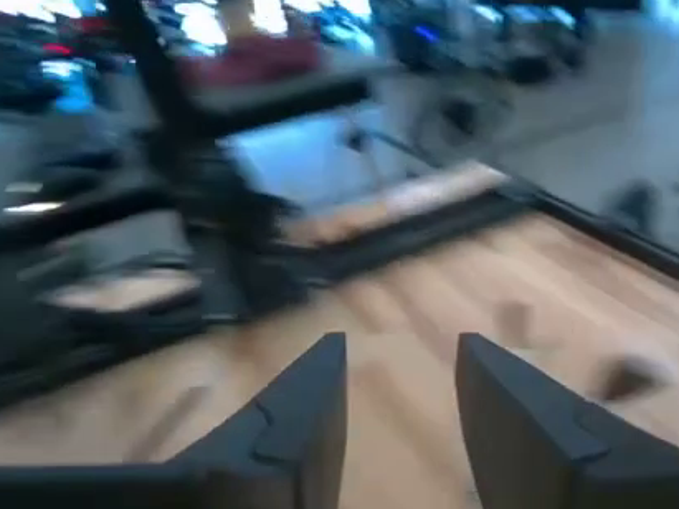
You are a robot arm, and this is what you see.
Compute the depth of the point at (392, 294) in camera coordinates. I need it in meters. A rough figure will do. About 0.56m
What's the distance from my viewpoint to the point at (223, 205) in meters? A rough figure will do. About 0.51m
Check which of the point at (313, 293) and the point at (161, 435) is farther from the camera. The point at (313, 293)
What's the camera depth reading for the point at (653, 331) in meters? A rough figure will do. About 0.45m
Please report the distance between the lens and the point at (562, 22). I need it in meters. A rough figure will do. About 4.37m
